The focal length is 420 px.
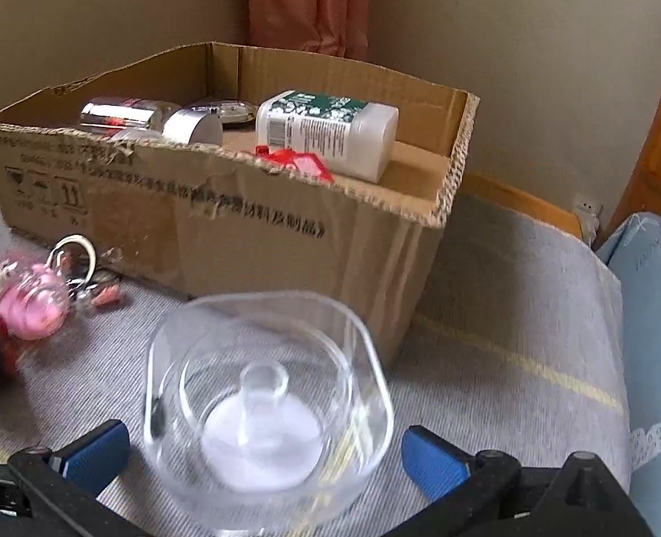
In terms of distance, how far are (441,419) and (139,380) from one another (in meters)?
0.13

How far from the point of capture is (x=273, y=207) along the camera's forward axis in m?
0.14

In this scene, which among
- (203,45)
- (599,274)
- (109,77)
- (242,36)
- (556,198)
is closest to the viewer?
(109,77)

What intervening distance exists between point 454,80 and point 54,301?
1050mm

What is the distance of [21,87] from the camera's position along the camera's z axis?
386mm

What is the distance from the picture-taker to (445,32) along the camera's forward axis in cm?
90.9

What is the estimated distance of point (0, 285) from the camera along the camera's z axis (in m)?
0.15

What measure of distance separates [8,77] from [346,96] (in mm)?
398

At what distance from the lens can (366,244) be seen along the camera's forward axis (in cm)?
13.9

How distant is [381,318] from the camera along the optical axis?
0.501 ft

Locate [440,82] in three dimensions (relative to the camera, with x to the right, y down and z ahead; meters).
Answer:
(0.291, -0.478, 0.989)

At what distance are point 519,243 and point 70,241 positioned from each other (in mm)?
285

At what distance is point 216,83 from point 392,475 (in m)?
0.38

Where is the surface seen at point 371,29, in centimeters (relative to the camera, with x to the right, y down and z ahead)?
(12.5, -61.8, 96.6)

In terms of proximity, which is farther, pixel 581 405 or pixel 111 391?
pixel 581 405

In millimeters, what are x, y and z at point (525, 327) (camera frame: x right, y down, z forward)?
(110, 29, 217)

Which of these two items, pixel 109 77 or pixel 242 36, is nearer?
pixel 109 77

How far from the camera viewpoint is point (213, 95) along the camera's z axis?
15.27 inches

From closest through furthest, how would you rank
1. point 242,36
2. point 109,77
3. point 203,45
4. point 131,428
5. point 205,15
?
point 131,428, point 109,77, point 203,45, point 205,15, point 242,36

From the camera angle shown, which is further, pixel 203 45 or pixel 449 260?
pixel 203 45

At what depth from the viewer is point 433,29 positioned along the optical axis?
0.91m

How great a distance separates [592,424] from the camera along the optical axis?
6.78 inches

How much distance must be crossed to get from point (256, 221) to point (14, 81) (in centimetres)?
46.8
